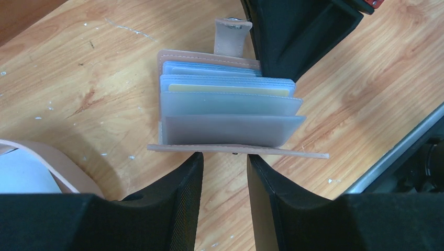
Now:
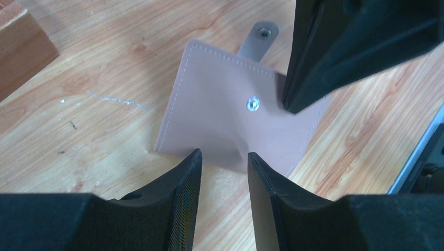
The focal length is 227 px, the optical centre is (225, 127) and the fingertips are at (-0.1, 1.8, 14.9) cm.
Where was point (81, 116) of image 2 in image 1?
[99, 38]
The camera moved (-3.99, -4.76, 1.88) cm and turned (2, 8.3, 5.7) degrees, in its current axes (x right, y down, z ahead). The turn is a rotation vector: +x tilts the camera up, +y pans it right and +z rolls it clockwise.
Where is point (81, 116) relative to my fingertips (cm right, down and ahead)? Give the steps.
Match in image 1: (99, 38)
Lens distortion: small
With the camera's turn undone = (99, 38) rotated by (-2, -8.3, -5.7) degrees = (45, 54)
Parallax in y = 54 − 116 = -62 px
Pixels from centre = 54 − 127 = -73 px
Depth = (focal length × move down − pixels from centre × move ahead) ÷ parallax = (227 × (-4.76) − (-73) × 1.88) ÷ (-62) = (-1080.52 − (-137.24)) ÷ (-62) = -943.28 ÷ (-62) = 15.2 cm
Right of the camera ≈ -9.8 cm
Down from the camera ≈ -0.8 cm
From the fingertips = (right, down, depth) − fingertips = (-9.8, -0.8, 15.2) − (-0.1, 1.8, 14.9) = (-9.7, -2.6, 0.3) cm
If I closed now, would that point be between the fingertips? no
